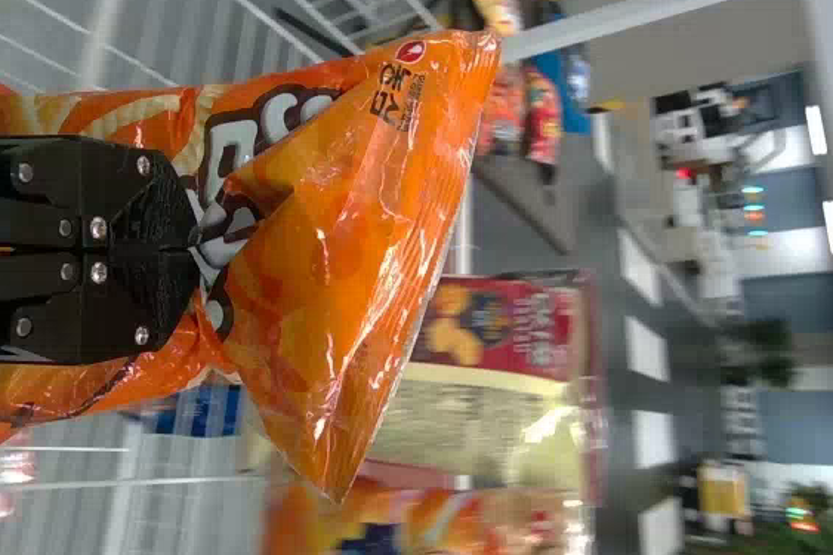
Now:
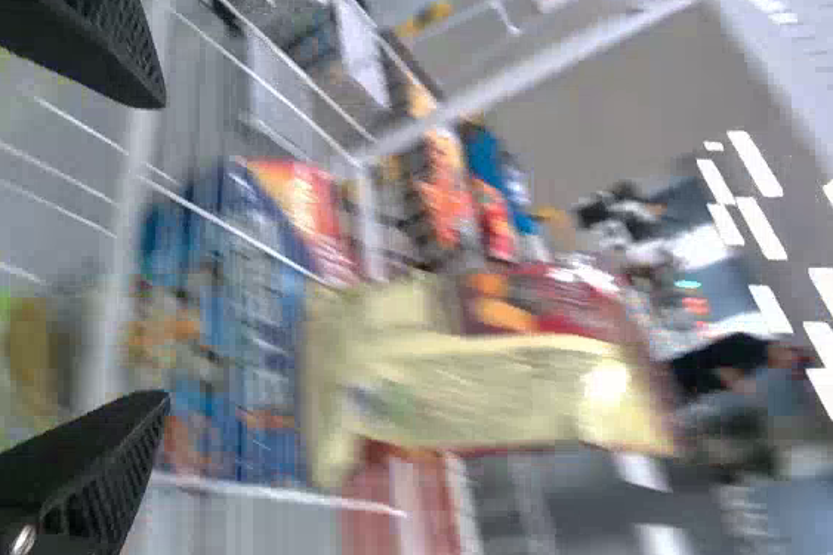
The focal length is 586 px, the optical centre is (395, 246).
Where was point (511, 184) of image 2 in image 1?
[574, 78]
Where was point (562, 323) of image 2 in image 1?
[511, 359]
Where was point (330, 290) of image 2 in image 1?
hidden
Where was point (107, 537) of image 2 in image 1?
on the gripper
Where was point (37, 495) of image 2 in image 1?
on the gripper
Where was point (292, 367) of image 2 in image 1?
hidden
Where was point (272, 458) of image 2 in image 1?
[222, 416]
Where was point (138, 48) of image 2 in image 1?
moved
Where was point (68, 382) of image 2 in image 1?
hidden
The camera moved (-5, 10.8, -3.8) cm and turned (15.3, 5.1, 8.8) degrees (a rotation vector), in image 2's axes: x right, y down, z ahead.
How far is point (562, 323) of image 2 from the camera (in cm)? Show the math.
In image 1: (511, 359)
Lens distortion: small
With the camera's turn undone = (511, 359) rotated by (-15.3, -5.1, -8.8) degrees = (495, 513)
Shift in y = 513 − 323 = 190 px
Pixels from centre = 513 − 246 = 267 px
Depth = (focal length × move down − pixels from centre × move ahead) / shift = (586 × 10.8 − 267 × (-3.8)) / 190 = (6328.8 − (-1014.6)) / 190 = 7343.4 / 190 = 38.6 cm
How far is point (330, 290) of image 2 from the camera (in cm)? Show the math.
In image 1: hidden, so can't triangulate
Estimated depth ≈ 41.9 cm
